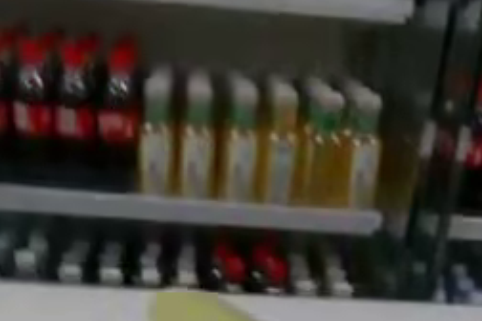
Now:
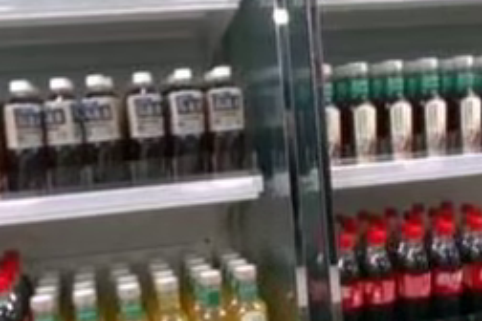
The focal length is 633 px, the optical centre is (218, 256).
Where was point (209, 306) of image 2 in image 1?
[323, 130]
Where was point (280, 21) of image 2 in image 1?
out of view
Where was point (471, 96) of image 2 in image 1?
out of view
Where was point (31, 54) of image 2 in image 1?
out of view
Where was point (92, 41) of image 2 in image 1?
out of view
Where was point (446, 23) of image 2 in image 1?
out of view
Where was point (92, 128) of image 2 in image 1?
out of view
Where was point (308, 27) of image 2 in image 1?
out of view
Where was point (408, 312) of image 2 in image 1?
out of view
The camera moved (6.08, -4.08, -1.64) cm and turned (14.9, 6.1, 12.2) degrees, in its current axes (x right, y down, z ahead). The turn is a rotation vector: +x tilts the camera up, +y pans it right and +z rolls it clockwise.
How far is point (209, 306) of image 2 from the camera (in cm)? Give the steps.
Same point in image 1: (323, 130)
Lens distortion: small
Corrected for the turn = (323, 130) rotated by (-14.9, -6.1, -12.2) degrees = (243, 284)
Parallax in x = 243 - 209 = 34 px
Pixels from centre = 243 - 218 = 25 px
Depth = (focal length * move right - pixels from centre * move ahead) / parallax = (633 * 6.08 - 25 * (-1.64)) / 34 = (3848.64 - (-41)) / 34 = 3889.64 / 34 = 114.4 cm
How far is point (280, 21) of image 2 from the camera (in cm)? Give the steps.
Same point in image 1: out of view, so can't triangulate
Depth by eye ~ 101.9 cm
